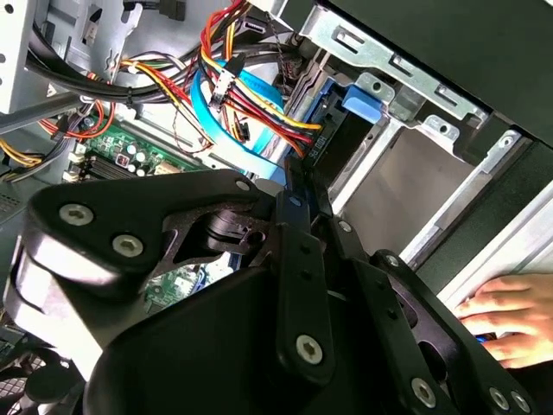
The Euclidean distance from pixel (417, 213) to the blue rail at (362, 98) measures 9.7 cm.
For the blue rail at (362, 98) versus pixel (156, 334), the deeper object is the blue rail at (362, 98).
Relative to the camera, pixel (321, 402) sits at a depth of 6.4 cm.
The range from the camera to pixel (120, 35) is 22.6 cm.
Straight-line distance, pixel (214, 97) to pixel (120, 35): 13.2 cm.
The z-distance from the camera to pixel (37, 209) is 6.6 cm.
The z-distance from the camera to pixel (417, 213) is 20.9 cm.
